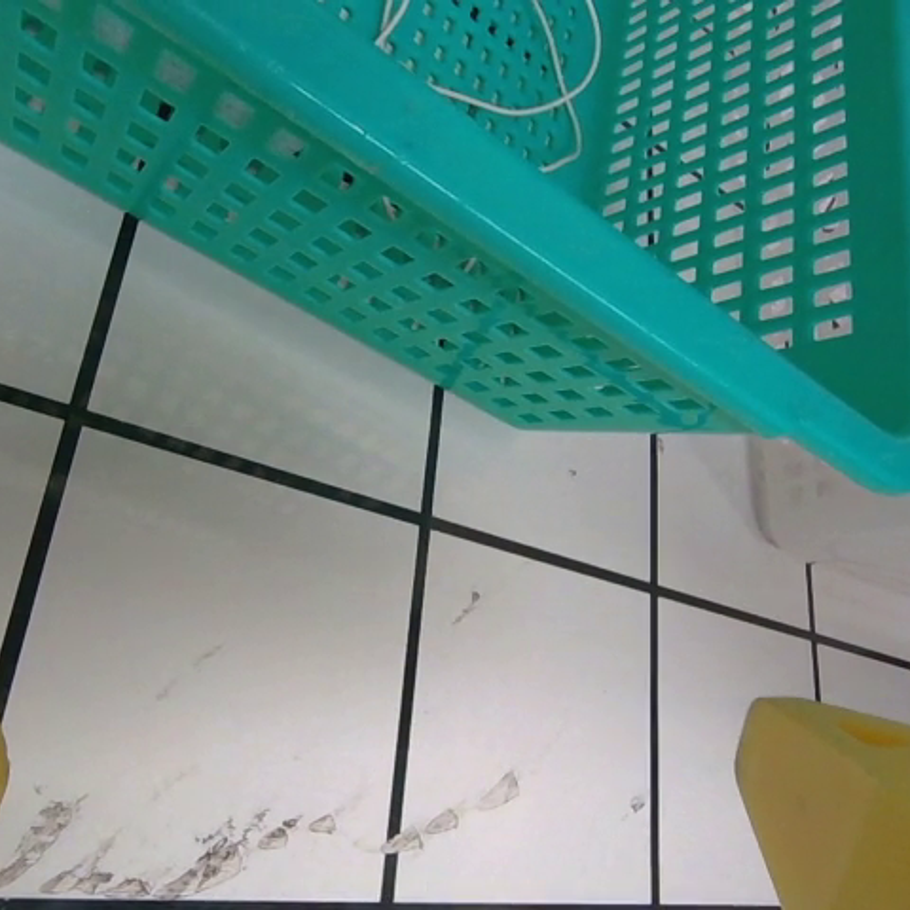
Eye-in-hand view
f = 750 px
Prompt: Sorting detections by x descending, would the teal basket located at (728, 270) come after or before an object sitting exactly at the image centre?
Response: Before

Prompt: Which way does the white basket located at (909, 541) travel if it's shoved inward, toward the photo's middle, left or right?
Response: Left

